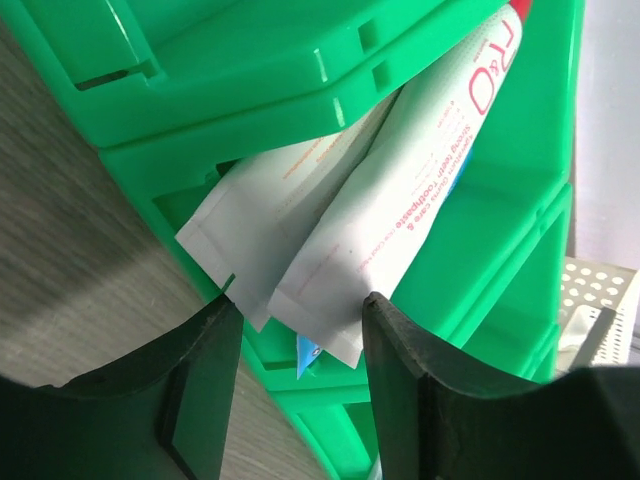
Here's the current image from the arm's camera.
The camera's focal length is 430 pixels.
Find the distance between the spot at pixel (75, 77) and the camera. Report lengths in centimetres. The spot at pixel (75, 77) sits about 9.6 cm away.
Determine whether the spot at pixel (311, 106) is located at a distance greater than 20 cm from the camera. No
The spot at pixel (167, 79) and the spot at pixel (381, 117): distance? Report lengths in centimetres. ~7.4 cm
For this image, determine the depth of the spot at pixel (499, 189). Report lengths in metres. The depth is 0.231 m.
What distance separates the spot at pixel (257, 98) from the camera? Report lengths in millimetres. Roughly 97 mm from the viewpoint.
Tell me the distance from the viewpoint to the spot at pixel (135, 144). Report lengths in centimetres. That's 10.6 cm.
